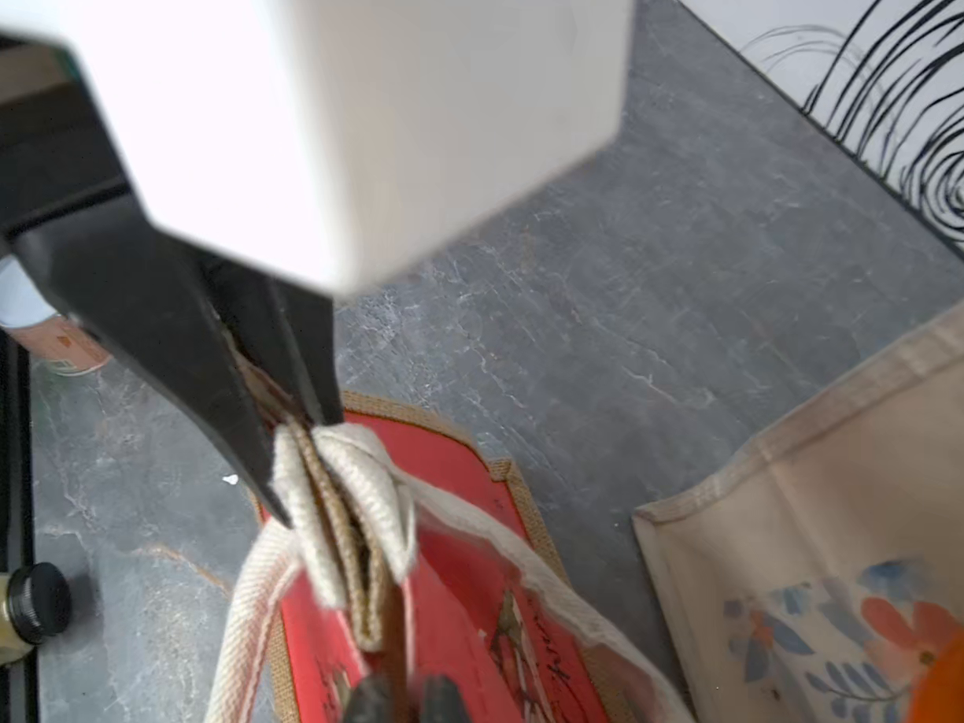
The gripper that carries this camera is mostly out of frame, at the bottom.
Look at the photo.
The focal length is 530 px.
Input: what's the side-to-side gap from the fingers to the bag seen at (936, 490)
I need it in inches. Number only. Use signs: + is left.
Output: -6.6
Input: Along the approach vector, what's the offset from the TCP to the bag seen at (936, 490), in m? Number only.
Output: 0.076
